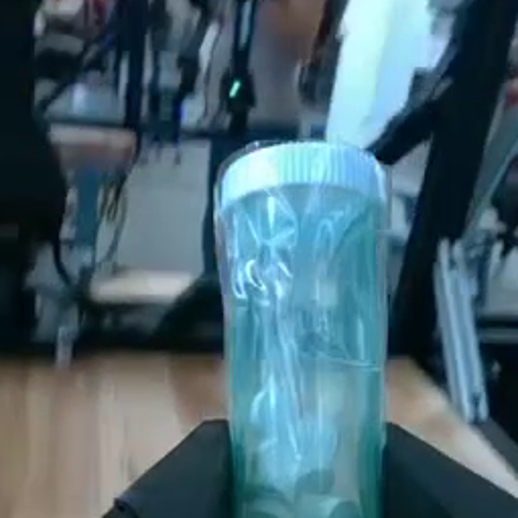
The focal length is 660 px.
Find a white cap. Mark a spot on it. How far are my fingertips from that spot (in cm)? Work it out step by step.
Where the fingertips would meet: pixel (311, 455), depth: about 11.0 cm
White cap: pixel (293, 163), depth: about 9.2 cm
Ahead = object depth - fingertip depth = 9.2 - 11.0 = -1.8 cm
Right of the fingertips: about -0.4 cm
Down from the fingertips: about -4.4 cm
Total distance = sqrt(ahead^2 + right^2 + down^2) = sqrt((-1.8)^2 + (-0.4)^2 + (-4.4)^2) = 4.8 cm
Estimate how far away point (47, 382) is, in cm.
48.7
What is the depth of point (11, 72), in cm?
44.5
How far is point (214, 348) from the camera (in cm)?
55.7
